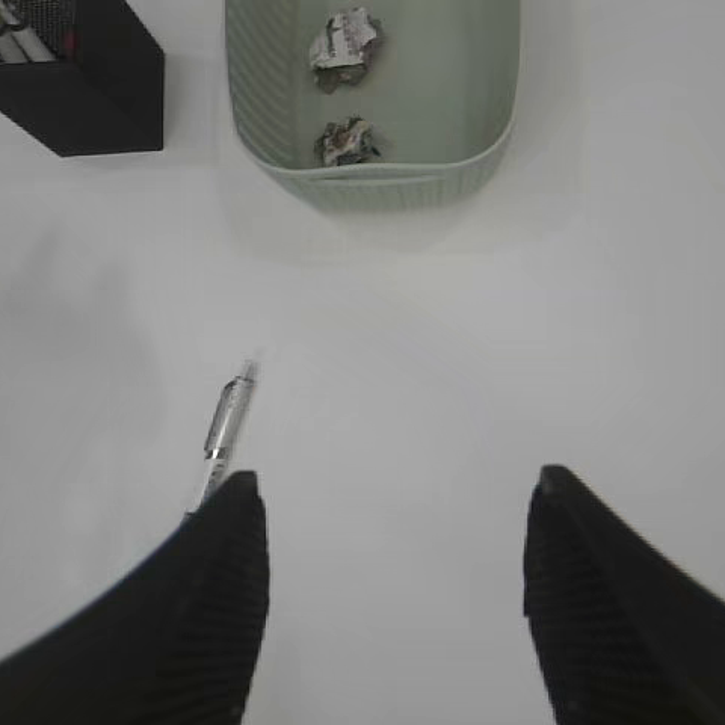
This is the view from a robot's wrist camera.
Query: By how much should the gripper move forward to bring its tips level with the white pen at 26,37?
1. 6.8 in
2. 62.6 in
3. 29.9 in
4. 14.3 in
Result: 4. 14.3 in
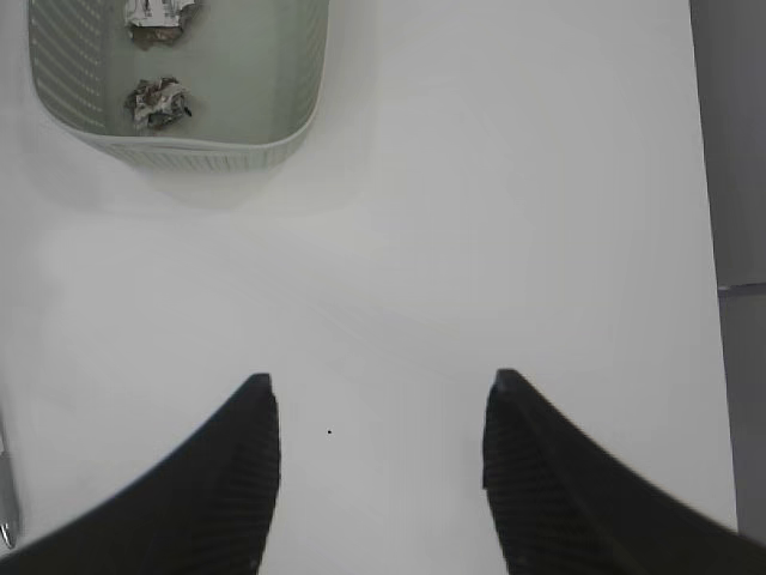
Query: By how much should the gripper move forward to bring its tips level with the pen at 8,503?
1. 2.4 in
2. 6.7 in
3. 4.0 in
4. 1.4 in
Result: 2. 6.7 in
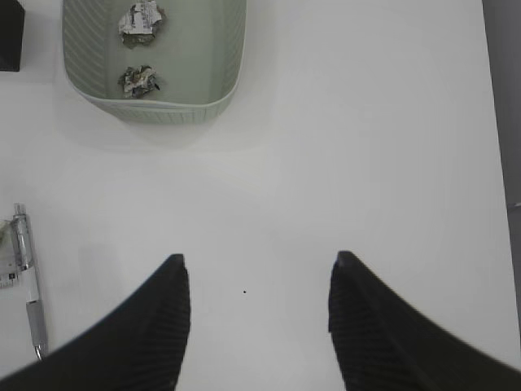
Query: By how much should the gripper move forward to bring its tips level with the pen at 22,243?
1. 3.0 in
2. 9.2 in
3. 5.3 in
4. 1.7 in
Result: 2. 9.2 in
